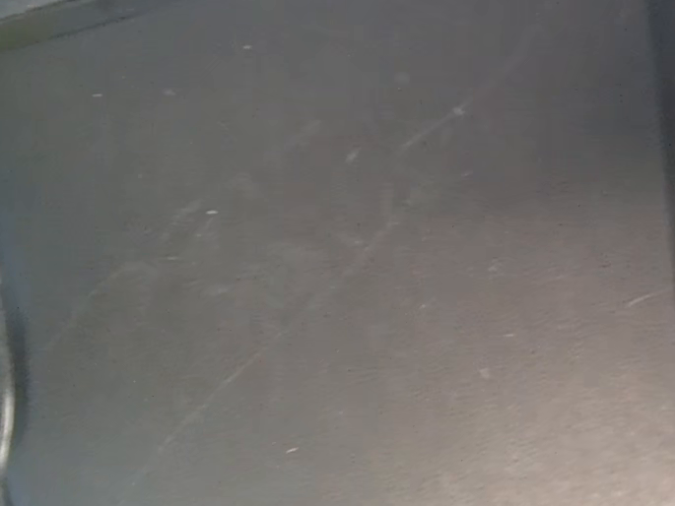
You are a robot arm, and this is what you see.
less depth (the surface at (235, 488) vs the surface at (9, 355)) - the surface at (235, 488)
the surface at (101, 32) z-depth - 261mm
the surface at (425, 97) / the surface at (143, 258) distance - 116mm
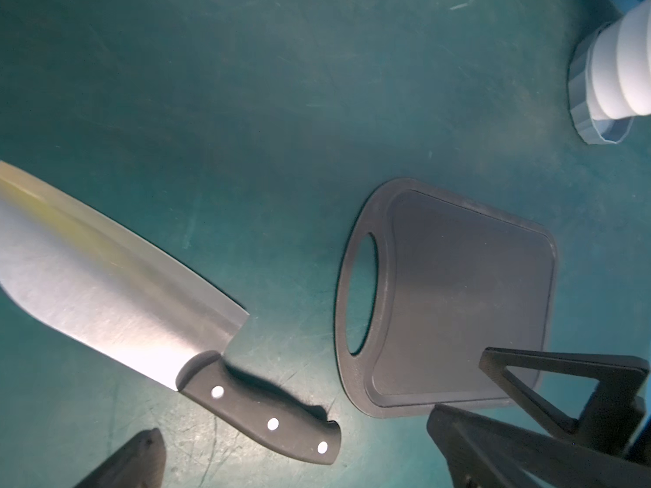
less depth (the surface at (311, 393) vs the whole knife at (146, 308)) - the whole knife at (146, 308)
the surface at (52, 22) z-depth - 151mm
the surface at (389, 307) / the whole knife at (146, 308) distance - 189mm
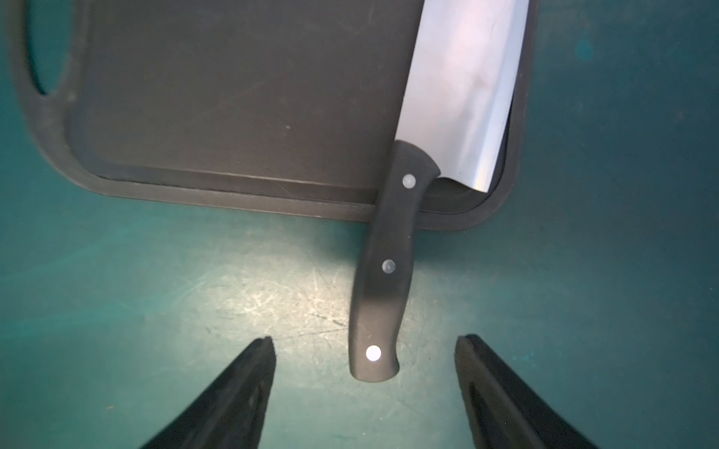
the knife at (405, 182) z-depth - 147mm
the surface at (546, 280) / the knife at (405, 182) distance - 115mm
